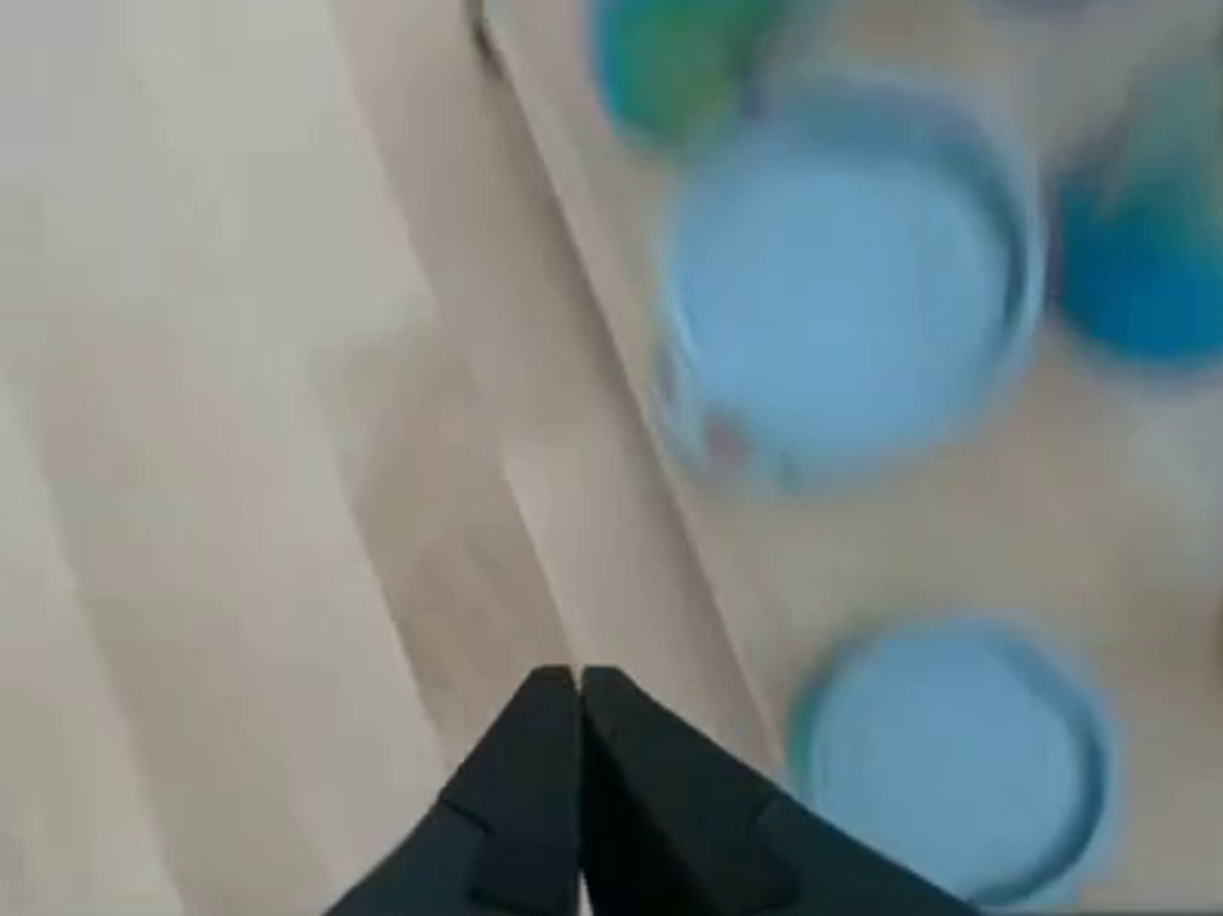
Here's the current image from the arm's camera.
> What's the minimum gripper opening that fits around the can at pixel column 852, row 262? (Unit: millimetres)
roughly 60 mm
